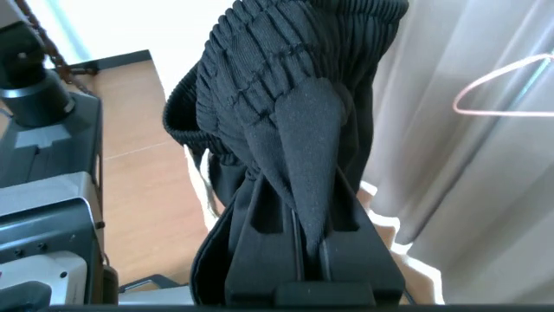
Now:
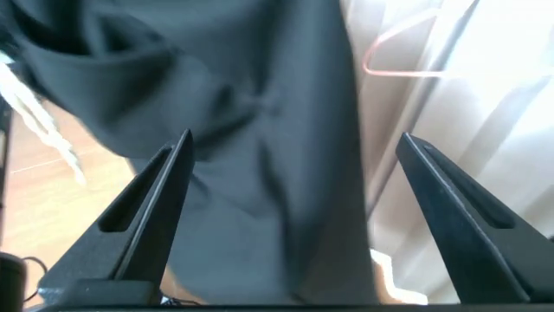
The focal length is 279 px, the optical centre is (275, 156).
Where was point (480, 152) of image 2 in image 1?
out of view
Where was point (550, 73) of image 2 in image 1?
out of view
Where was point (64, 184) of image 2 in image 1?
[123, 179]
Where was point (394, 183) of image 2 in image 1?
[453, 200]
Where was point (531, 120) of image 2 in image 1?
out of view
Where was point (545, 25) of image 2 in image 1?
out of view
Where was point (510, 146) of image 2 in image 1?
out of view
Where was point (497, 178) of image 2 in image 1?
out of view
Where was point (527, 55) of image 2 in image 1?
out of view
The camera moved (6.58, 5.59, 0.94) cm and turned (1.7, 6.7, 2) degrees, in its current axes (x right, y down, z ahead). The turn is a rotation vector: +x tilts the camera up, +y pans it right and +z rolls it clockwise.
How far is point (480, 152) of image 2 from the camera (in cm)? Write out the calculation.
In image 1: out of view, so can't triangulate
Estimated depth ≈ 61.8 cm
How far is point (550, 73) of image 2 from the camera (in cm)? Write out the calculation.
In image 1: out of view, so can't triangulate
Estimated depth ≈ 45.1 cm
